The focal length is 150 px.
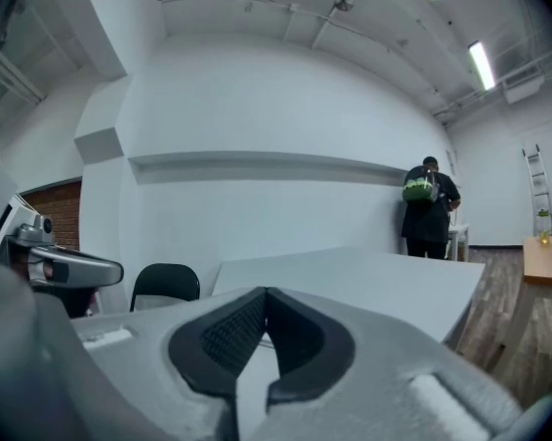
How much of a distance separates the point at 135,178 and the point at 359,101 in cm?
211.5

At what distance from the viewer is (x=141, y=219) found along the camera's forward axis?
2.677 ft

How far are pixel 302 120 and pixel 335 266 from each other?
1028mm

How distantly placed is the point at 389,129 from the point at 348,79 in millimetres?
722

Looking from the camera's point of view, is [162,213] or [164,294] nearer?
[164,294]

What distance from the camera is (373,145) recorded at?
3.930 ft

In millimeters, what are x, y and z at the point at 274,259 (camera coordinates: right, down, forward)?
(-6, 251, 956)

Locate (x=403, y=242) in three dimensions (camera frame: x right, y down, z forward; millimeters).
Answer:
(1452, 270, 1447)

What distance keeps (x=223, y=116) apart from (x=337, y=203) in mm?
1079

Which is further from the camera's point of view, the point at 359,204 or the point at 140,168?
the point at 359,204

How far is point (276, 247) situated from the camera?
105.6 centimetres

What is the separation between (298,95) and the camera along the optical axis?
1006 mm

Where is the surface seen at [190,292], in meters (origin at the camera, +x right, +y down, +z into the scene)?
(-0.421, 0.368, 0.660)

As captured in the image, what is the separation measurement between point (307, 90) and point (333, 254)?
1338 mm

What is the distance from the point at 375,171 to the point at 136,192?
6.788 feet

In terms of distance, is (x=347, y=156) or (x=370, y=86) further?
(x=370, y=86)

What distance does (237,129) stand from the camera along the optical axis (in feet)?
2.843

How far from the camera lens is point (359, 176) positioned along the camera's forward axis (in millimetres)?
1285

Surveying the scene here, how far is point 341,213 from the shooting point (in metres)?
1.210

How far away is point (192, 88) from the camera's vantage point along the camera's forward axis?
77.8 centimetres

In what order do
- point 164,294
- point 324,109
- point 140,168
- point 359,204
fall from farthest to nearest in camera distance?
1. point 359,204
2. point 324,109
3. point 140,168
4. point 164,294

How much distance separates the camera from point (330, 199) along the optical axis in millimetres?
1187

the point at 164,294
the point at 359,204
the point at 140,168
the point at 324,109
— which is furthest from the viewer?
the point at 359,204
